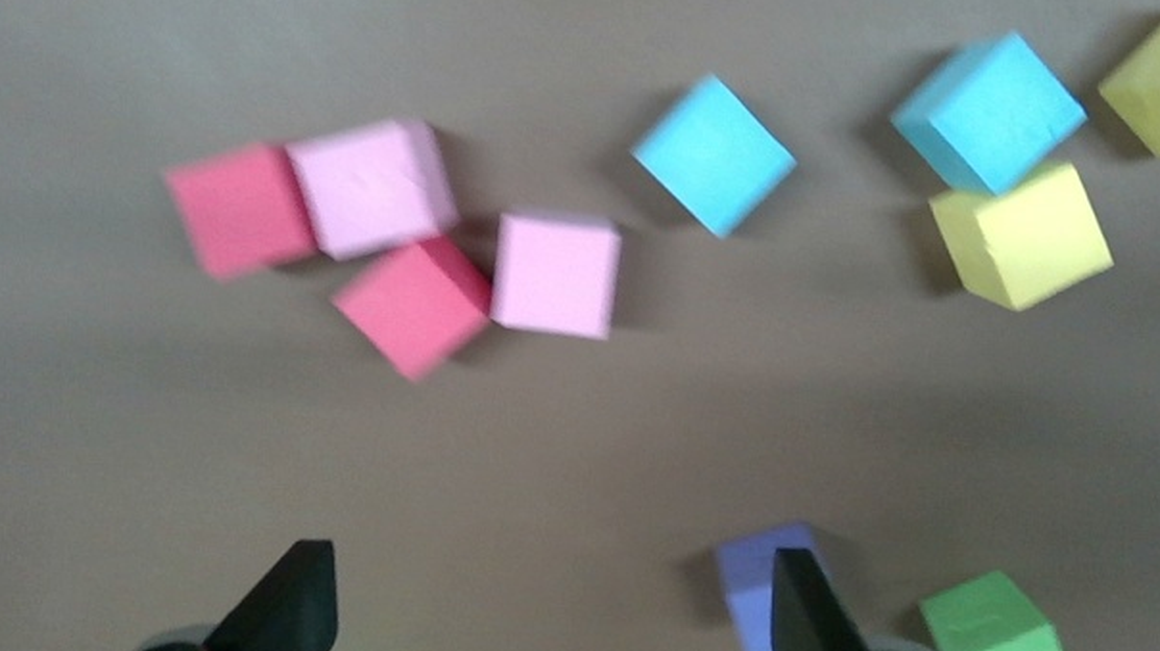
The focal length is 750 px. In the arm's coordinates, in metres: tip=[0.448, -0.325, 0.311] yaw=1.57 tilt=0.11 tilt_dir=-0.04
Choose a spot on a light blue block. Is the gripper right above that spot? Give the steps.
Light blue block: pixel (986, 118)
Spot straight below the gripper: (584, 324)
Gap right in the picture ≈ 0.216 m
Gap up in the picture ≈ 0.107 m
Picture right, in the arm's axes = (cos(yaw), sin(yaw)) = (cos(1.57), sin(1.57)) = (0.001, 1.000)
Picture up, in the arm's axes = (-sin(yaw), cos(yaw)) = (-1.000, 0.001)
Move = gap right · picture right + gap up · picture up = 0.216 · (0.001, 1.000) + 0.107 · (-1.000, 0.001) = (-0.107, 0.216) m
Goal = tip + move = (0.448, -0.325) + (-0.107, 0.216) = (0.341, -0.109) m
Length of the move = √((-0.107)² + 0.216²) = 0.241 m
Lined up (within 0.02 m)? 0.241 ≥ 0.02, so no
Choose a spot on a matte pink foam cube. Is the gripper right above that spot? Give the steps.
Matte pink foam cube: pixel (417, 304)
Spot straight below the gripper: (584, 324)
Gap right in the picture ≈ -0.093 m
Gap up in the picture ≈ 0.012 m
Picture right, in the arm's axes = (cos(yaw), sin(yaw)) = (cos(1.57), sin(1.57)) = (0.001, 1.000)
Picture up, in the arm's axes = (-sin(yaw), cos(yaw)) = (-1.000, 0.001)
Move = gap right · picture right + gap up · picture up = -0.093 · (0.001, 1.000) + 0.012 · (-1.000, 0.001) = (-0.012, -0.093) m
Goal = tip + move = (0.448, -0.325) + (-0.012, -0.093) = (0.436, -0.418) m
Length of the move = √((-0.012)² + (-0.093)²) = 0.094 m
Lined up (within 0.02 m)? 0.094 ≥ 0.02, so no
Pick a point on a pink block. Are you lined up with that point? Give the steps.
Pink block: pixel (375, 185)
Spot straight below the gripper: (584, 324)
Gap right in the picture ≈ -0.111 m
Gap up in the picture ≈ 0.079 m
Picture right, in the arm's axes = (cos(yaw), sin(yaw)) = (cos(1.57), sin(1.57)) = (0.001, 1.000)
Picture up, in the arm's axes = (-sin(yaw), cos(yaw)) = (-1.000, 0.001)
Move = gap right · picture right + gap up · picture up = -0.111 · (0.001, 1.000) + 0.079 · (-1.000, 0.001) = (-0.079, -0.111) m
Goal = tip + move = (0.448, -0.325) + (-0.079, -0.111) = (0.369, -0.436) m
Length of the move = √((-0.079)² + (-0.111)²) = 0.136 m
Lined up (within 0.02 m)? 0.136 ≥ 0.02, so no
